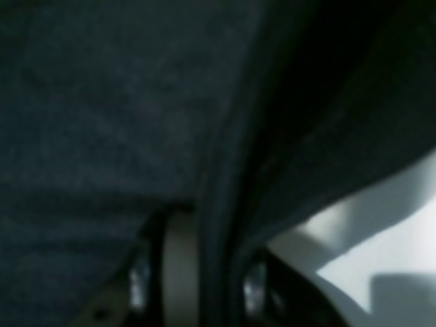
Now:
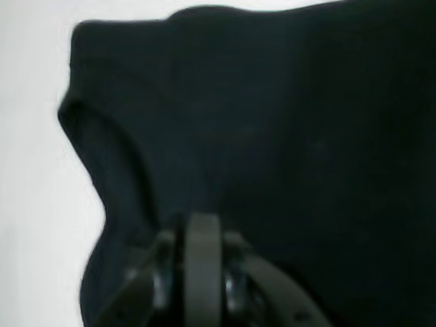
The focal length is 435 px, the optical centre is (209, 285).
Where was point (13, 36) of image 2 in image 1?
out of view
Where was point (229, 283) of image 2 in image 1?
on the gripper
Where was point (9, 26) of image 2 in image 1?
out of view
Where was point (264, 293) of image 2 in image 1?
on the gripper
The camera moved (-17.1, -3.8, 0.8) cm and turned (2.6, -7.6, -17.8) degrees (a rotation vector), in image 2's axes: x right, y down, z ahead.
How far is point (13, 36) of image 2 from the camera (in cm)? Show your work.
Match in image 1: out of view, so can't triangulate
Depth by eye ≈ 33.5 cm
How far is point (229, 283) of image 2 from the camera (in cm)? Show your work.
Match in image 1: it moves with the camera, so can't triangulate
Depth by eye ≈ 9.5 cm
